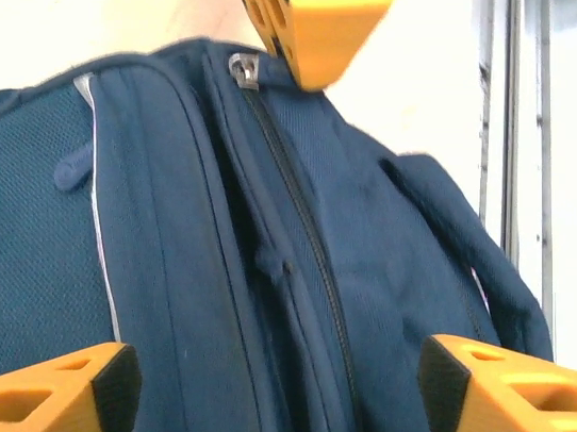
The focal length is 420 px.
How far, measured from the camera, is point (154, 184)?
15.0cm

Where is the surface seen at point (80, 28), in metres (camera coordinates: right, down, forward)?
(-0.190, -0.171, 0.363)

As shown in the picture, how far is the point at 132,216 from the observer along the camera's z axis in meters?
0.150

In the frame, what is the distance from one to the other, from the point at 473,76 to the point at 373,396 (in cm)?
23.9

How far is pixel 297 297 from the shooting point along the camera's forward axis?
124mm

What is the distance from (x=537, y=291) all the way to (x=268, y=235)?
0.186 m

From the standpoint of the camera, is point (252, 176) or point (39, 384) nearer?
point (39, 384)

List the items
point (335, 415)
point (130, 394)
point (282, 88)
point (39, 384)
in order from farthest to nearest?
point (282, 88)
point (335, 415)
point (130, 394)
point (39, 384)

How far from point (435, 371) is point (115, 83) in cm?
15.5

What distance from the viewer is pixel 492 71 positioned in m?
0.288

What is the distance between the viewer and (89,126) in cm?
17.7

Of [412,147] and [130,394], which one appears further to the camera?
[412,147]

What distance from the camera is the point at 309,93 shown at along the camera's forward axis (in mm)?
155

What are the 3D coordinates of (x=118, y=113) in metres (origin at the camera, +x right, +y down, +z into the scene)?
(-0.068, -0.041, 0.162)

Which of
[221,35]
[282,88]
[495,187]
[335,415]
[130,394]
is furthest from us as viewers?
[221,35]

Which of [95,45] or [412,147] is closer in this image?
[412,147]

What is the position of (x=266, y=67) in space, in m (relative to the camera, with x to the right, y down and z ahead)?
(-0.008, -0.053, 0.146)

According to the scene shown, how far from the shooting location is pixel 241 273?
0.135m

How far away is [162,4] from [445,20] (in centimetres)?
23.7

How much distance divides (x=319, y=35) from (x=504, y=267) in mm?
128

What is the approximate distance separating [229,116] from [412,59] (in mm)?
207

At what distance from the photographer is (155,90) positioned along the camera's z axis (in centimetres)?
15.8

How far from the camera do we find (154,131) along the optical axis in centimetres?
15.4
